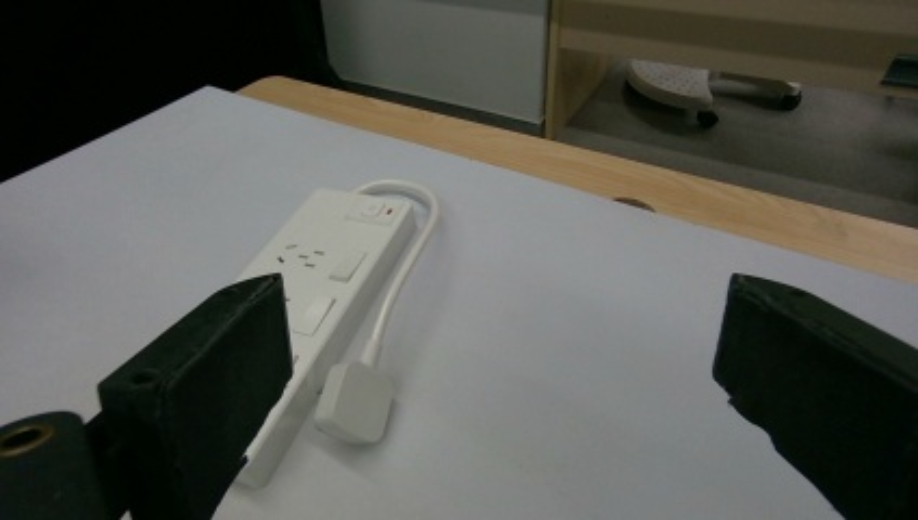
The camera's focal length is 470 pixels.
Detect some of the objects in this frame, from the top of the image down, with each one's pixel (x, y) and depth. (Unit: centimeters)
white office chair base: [674, 85]; 164.4 cm
white power strip: [334, 256]; 32.2 cm

